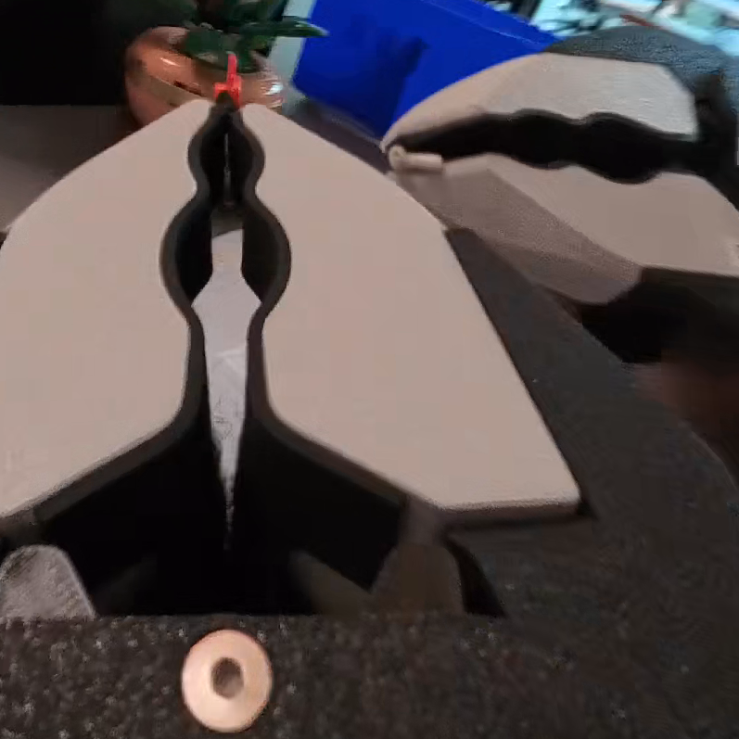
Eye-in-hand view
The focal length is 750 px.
What's the camera depth reading for the spot at pixel (299, 613)? A rough figure will do.
Answer:
19 cm
closer one? the spot at pixel (341, 554) / the spot at pixel (204, 737)
Answer:
The spot at pixel (204, 737)
Depth check: which is nearer the camera, the spot at pixel (418, 342) or the spot at pixel (639, 169)?
Answer:
The spot at pixel (418, 342)
From the camera, how far is the spot at pixel (248, 583)? A rough figure will do.
Answer:
20 cm
More than 10 cm between the camera and the spot at pixel (390, 406)? Write 1 for yes and 0 for no.
Answer:
0
How distant is the spot at pixel (204, 737) from the spot at pixel (299, 613)? A rough figure will do.
Answer:
14 cm
Measure the spot at pixel (390, 406) to the spot at pixel (418, 342), straight line. A rough figure will do.
Answer:
1 cm
